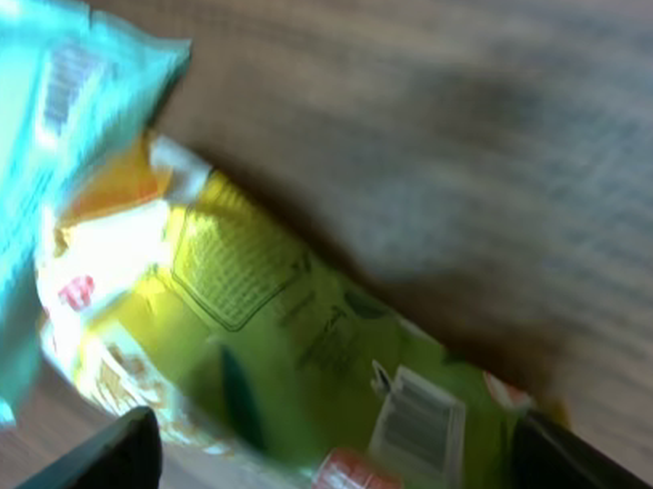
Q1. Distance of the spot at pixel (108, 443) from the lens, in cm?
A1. It's 7.8 cm away.

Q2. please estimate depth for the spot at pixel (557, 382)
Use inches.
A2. Estimated at 5.6 in.

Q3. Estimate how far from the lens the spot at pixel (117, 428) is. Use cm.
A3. 8.3 cm from the camera.

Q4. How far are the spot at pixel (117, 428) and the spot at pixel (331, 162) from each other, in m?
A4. My estimate is 0.094 m.

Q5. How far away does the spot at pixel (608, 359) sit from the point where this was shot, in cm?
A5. Maybe 13.8 cm.

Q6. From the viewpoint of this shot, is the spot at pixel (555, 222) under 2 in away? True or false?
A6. False.

